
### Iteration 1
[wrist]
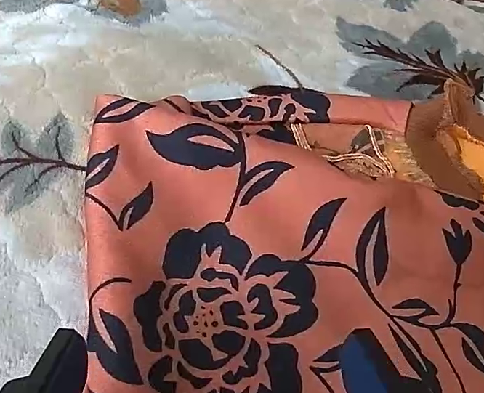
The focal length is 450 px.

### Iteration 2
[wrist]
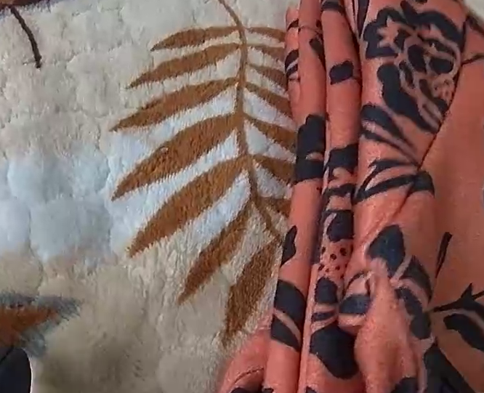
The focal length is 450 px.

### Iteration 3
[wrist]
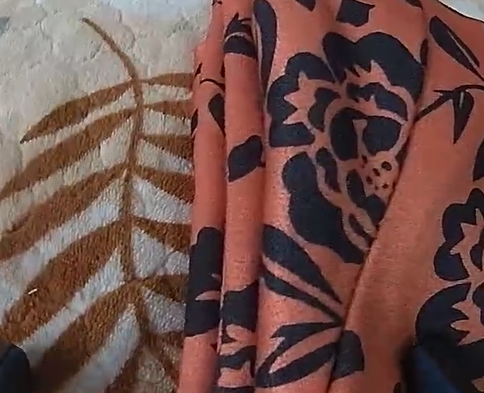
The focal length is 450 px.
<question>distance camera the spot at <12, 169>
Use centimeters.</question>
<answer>13.1 cm.</answer>
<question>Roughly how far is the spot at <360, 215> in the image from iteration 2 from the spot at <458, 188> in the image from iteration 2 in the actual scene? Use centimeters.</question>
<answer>~4.0 cm</answer>
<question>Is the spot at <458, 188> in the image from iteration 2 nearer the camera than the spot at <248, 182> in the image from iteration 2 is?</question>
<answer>Yes.</answer>
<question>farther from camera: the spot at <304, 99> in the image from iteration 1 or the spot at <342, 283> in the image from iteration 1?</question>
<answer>It's the spot at <304, 99> in the image from iteration 1.</answer>
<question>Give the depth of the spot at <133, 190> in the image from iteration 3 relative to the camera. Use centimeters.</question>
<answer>Roughly 13.6 cm.</answer>
